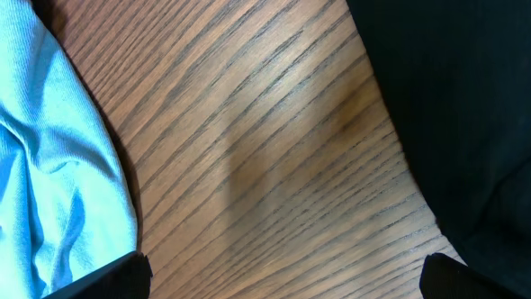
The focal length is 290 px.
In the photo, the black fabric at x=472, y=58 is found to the right of the gripper.
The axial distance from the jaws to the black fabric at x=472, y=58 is 6.4 centimetres.
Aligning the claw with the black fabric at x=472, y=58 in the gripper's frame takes 8.2 centimetres to the right and 5.9 centimetres up.
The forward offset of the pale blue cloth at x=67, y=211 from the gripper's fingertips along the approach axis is 7.9 centimetres.
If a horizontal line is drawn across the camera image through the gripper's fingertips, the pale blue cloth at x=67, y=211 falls above it.
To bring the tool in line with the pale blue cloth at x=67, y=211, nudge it left.
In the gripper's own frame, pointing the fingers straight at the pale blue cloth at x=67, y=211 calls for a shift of 13.7 centimetres to the left and 3.3 centimetres down.
